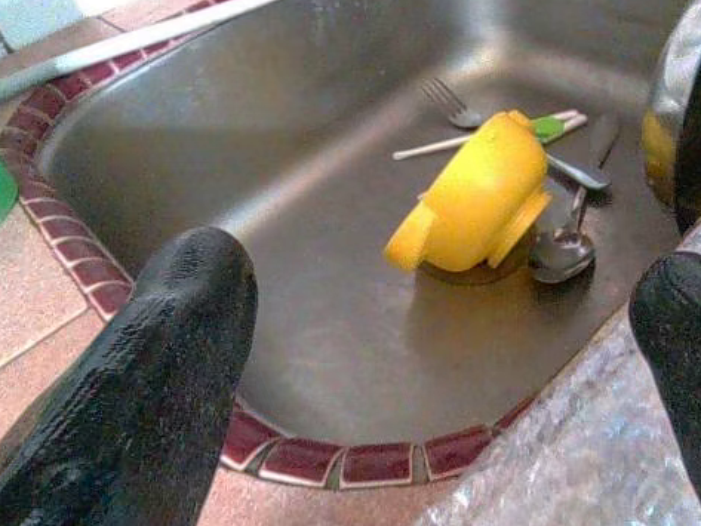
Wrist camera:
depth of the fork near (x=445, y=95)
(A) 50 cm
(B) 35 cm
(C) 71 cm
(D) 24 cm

A

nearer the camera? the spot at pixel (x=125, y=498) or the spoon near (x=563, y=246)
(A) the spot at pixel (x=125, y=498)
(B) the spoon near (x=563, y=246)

A

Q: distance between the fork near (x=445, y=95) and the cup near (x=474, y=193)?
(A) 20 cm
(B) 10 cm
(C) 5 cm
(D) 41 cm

A

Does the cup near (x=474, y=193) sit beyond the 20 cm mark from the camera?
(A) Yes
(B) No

A

